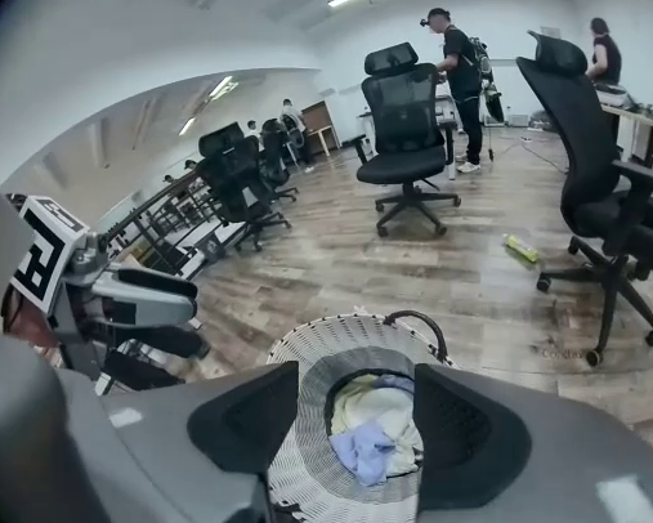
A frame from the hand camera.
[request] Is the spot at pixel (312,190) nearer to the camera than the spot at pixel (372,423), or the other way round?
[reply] The spot at pixel (372,423).
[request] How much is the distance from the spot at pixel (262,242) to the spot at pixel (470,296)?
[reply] 6.0 ft.
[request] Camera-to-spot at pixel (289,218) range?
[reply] 7.2 ft.
